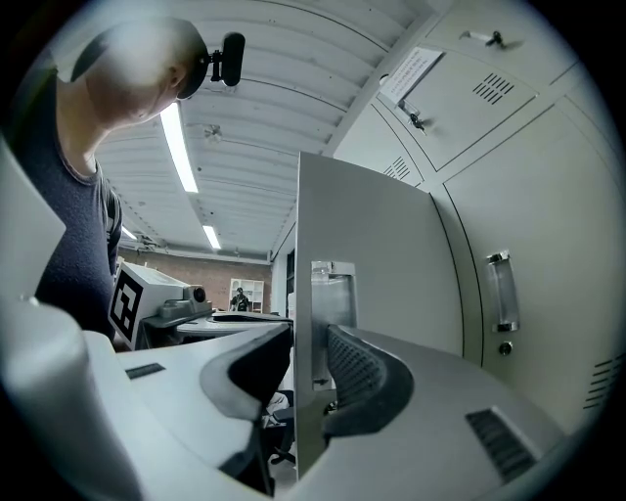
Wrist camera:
| the door at column 381, row 255 camera distance | 13.0cm |
| the spot at pixel column 275, row 236 distance to camera | 373.4cm |
| the spot at pixel column 289, row 277/the spot at pixel column 435, row 159 farther from lens | The spot at pixel column 289, row 277 |
